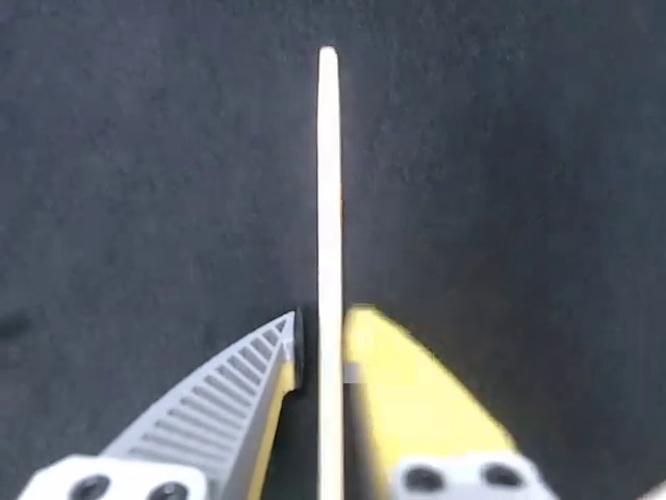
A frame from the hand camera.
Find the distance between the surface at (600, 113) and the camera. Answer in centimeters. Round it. 15cm.
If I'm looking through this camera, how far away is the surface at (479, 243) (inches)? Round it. 6in.
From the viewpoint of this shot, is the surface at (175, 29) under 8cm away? Nope.
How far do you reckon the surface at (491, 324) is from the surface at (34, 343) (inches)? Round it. 5in.
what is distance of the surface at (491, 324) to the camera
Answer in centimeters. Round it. 14cm.
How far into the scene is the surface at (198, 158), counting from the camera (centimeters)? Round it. 13cm.
